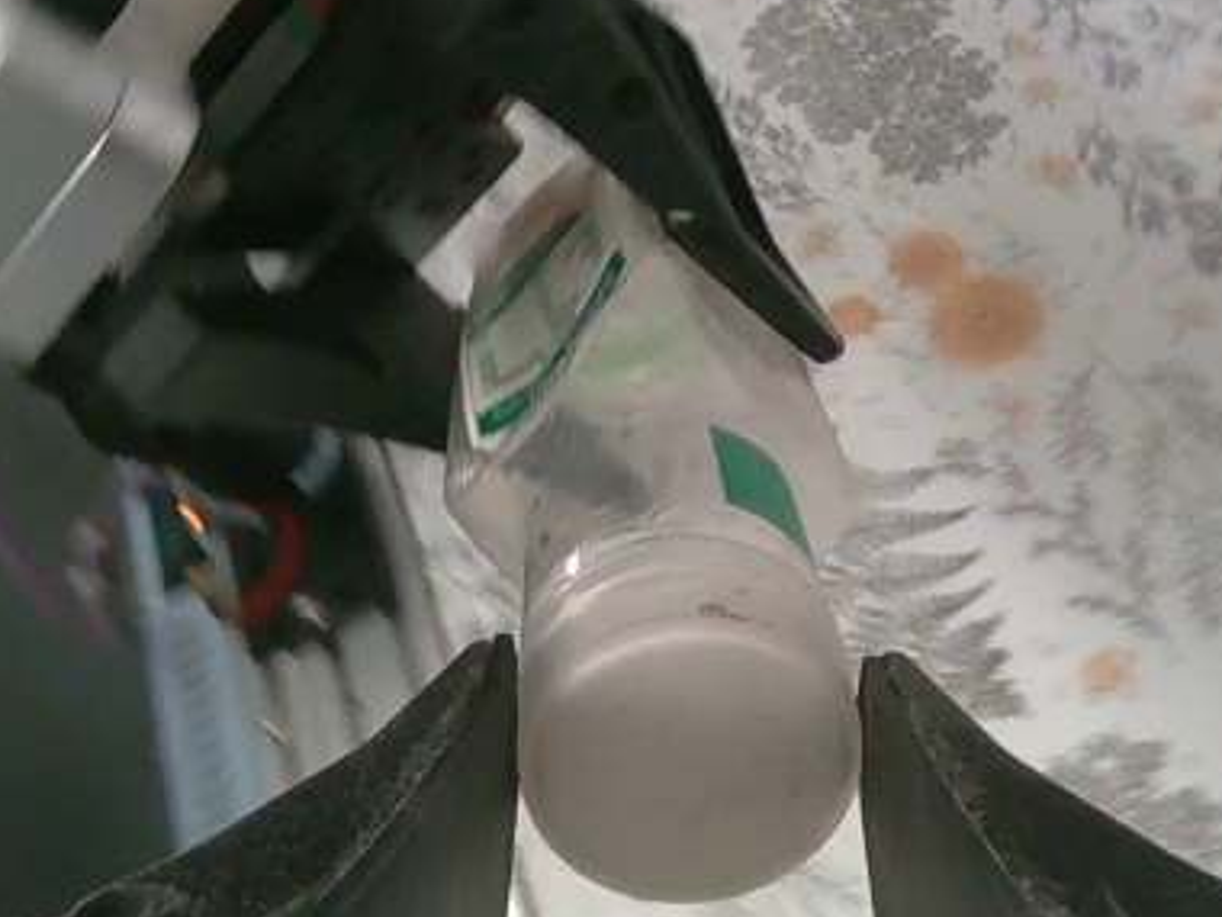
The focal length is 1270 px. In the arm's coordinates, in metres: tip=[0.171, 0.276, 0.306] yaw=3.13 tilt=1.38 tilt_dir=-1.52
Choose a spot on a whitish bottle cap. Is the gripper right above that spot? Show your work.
Whitish bottle cap: pixel (683, 757)
Where the gripper would land: (695, 672)
Gap right in the image ≈ 0.000 m
Gap up in the image ≈ -0.012 m
Image right, in the arm's axes = (cos(yaw), sin(yaw)) = (cos(3.13), sin(3.13)) = (-1.000, 0.012)
Image up, in the arm's axes = (-sin(yaw), cos(yaw)) = (-0.012, -1.000)
Move = gap right × image right + gap up × image up = 0.000 × (-1.000, 0.012) + (-0.012) × (-0.012, -1.000) = (0.000, 0.012) m
Target = tip + move = (0.171, 0.276) + (0.000, 0.012) = (0.171, 0.288) m
Length of the move = √(0.000² + 0.012²) = 0.012 m
Lined up (within 0.02 m)? 0.012 < 0.02, so yes
